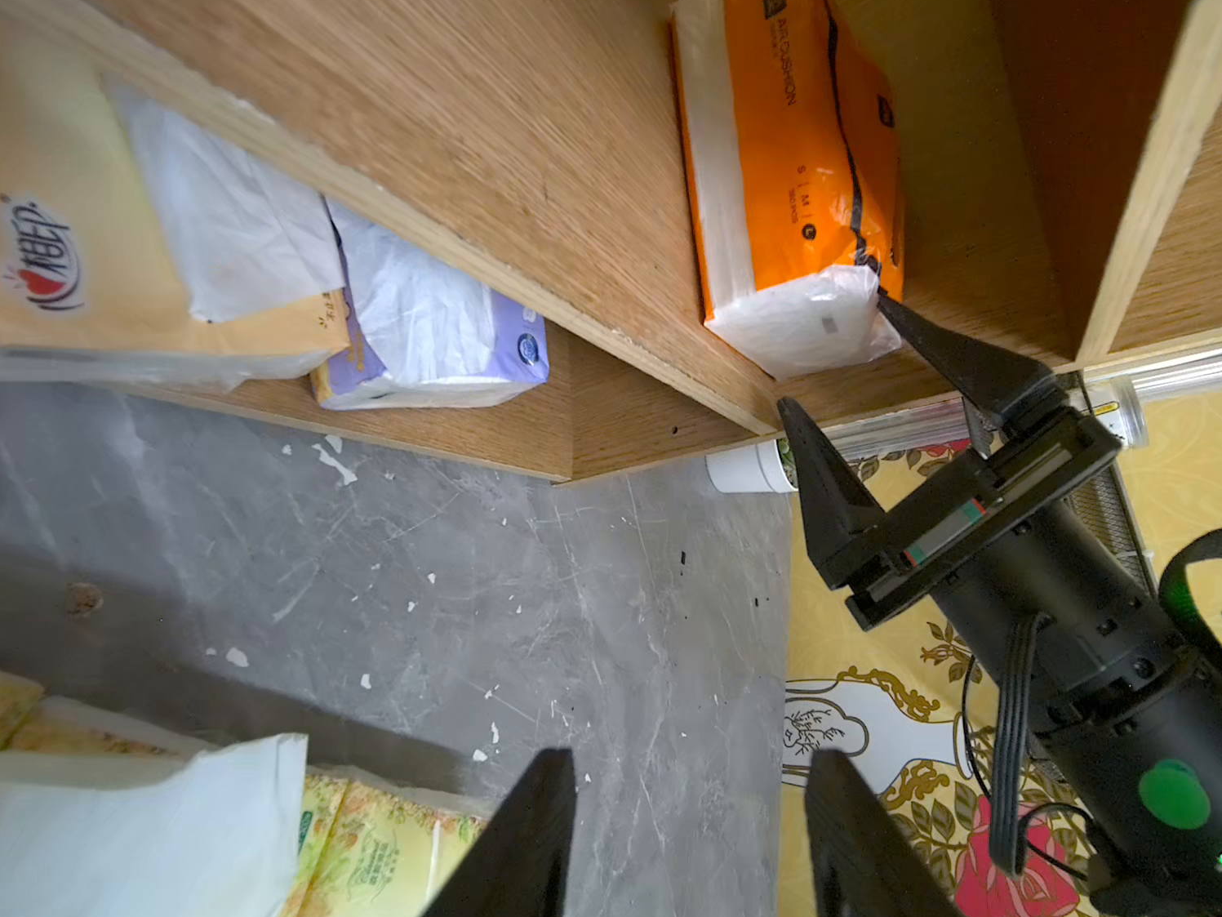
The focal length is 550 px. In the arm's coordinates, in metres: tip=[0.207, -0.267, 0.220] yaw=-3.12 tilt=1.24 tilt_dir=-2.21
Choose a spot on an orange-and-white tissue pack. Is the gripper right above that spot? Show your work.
Orange-and-white tissue pack: pixel (784, 98)
Spot straight below the gripper: (258, 748)
Offset right in the image ≈ 0.067 m
Offset up in the image ≈ 0.230 m
Image right, in the arm's axes = (cos(yaw), sin(yaw)) = (cos(-3.12), sin(-3.12)) = (-1.000, -0.022)
Image up, in the arm's axes = (-sin(yaw), cos(yaw)) = (0.022, -1.000)
Move = offset right * image right + offset up * image up = 0.067 * (-1.000, -0.022) + 0.230 * (0.022, -1.000) = (-0.062, -0.231) m
New position = tip + move = (0.207, -0.267) + (-0.062, -0.231) = (0.145, -0.498) m
Distance to move = sqrt((-0.062)^2 + (-0.231)^2) = 0.239 m
Lined up (within 0.02 m)? 0.239 >= 0.02, so no
